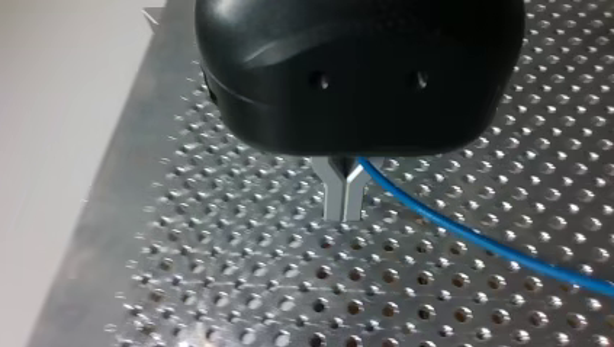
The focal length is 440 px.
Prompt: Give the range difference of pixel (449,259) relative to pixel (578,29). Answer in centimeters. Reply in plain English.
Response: Approximately -9.0 centimetres.

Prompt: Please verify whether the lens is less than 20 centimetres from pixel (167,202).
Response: no

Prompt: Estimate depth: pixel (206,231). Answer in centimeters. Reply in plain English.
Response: That's 28.9 centimetres.

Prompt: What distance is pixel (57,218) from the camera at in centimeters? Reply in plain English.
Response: Approximately 32.8 centimetres.

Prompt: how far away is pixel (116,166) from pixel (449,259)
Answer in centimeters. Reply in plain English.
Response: Somewhere around 24.0 centimetres.

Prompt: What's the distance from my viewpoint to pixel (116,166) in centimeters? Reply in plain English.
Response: Looks like 32.5 centimetres.

